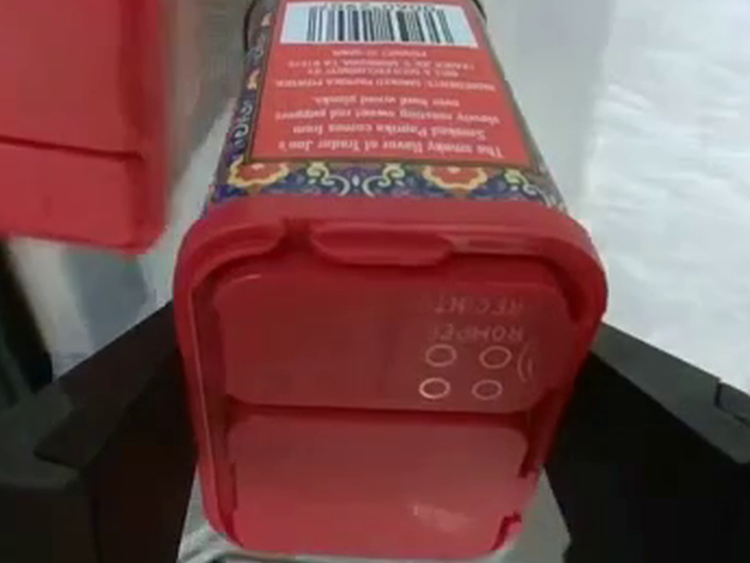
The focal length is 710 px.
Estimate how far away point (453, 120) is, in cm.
8.4
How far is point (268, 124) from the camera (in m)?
0.084
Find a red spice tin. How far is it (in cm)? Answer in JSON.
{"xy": [372, 324], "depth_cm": 7.3}
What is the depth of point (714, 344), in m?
0.262
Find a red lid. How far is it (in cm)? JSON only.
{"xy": [233, 348], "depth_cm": 7.6}
